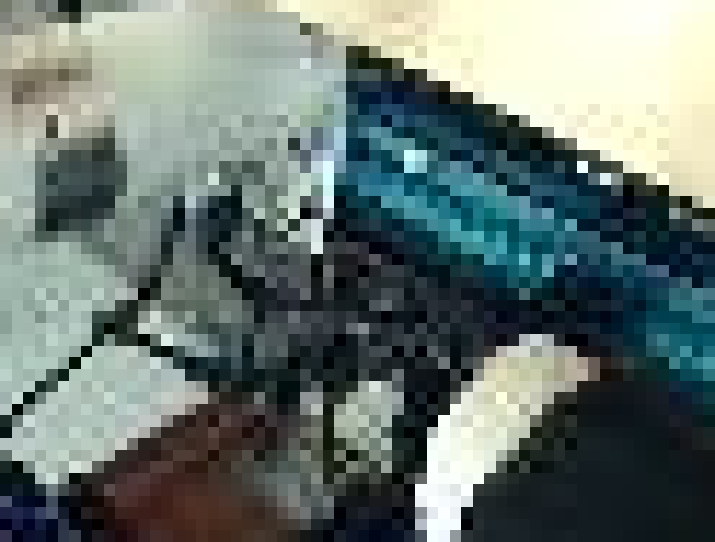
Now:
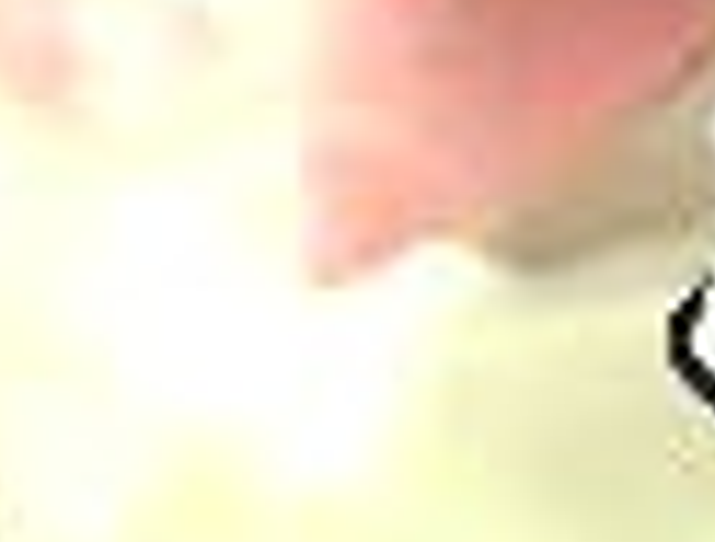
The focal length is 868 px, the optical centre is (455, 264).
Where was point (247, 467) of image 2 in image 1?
out of view
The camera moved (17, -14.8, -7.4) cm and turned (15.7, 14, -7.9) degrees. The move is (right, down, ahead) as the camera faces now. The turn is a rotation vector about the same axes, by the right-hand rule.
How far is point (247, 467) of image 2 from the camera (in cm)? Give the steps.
Same point in image 1: out of view, so can't triangulate
Estimated depth ≈ 31.1 cm
